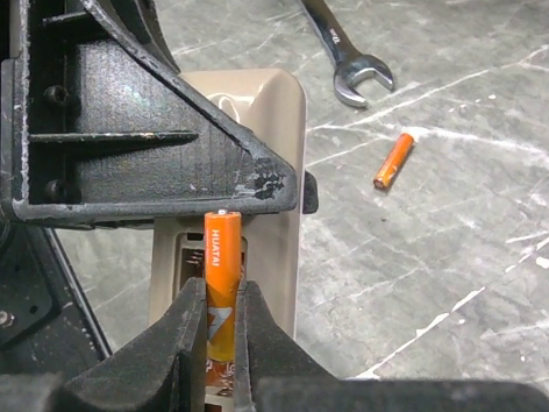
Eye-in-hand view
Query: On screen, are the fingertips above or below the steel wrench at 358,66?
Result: below
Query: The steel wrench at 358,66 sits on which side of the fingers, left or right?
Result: right
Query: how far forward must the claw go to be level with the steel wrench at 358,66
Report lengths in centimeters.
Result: 26.7
